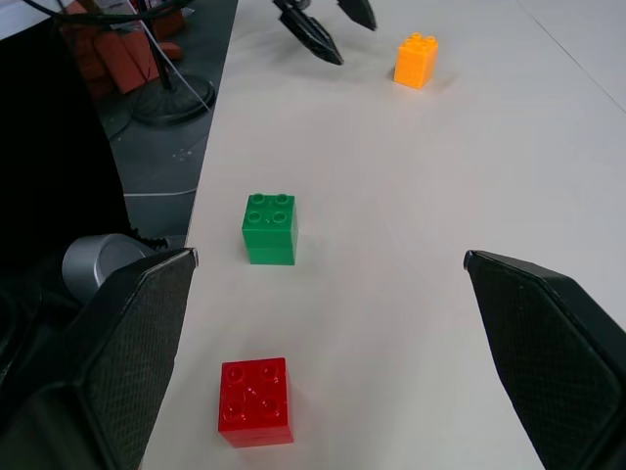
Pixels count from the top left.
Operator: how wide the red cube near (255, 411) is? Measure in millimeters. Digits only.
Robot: 31
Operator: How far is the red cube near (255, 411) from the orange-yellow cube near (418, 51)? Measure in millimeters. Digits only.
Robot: 349
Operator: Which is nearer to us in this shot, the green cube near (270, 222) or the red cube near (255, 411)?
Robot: red cube
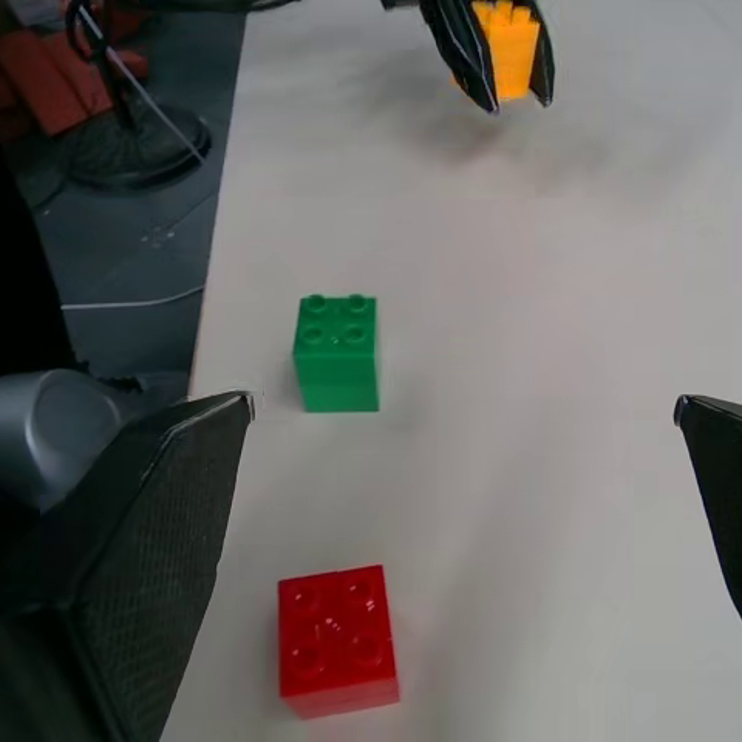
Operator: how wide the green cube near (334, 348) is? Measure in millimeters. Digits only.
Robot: 29
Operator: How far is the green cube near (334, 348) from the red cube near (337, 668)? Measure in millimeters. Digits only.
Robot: 109
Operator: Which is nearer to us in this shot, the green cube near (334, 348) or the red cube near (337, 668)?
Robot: red cube
